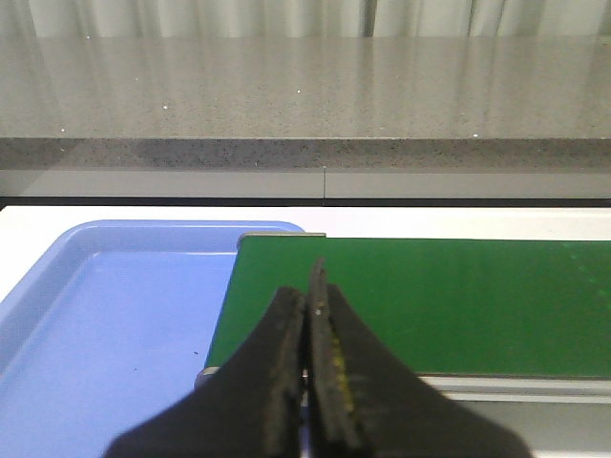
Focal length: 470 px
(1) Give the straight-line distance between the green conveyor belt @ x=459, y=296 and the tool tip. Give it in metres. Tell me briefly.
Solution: It measures 0.263 metres.
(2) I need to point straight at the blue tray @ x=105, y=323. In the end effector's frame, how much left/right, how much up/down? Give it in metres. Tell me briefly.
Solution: Move 0.173 metres left and 0.169 metres down.
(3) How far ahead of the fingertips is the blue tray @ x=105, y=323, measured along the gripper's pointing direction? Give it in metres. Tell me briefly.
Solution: Around 0.262 metres forward.
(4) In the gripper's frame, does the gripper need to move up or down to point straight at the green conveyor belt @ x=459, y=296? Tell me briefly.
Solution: Move down.
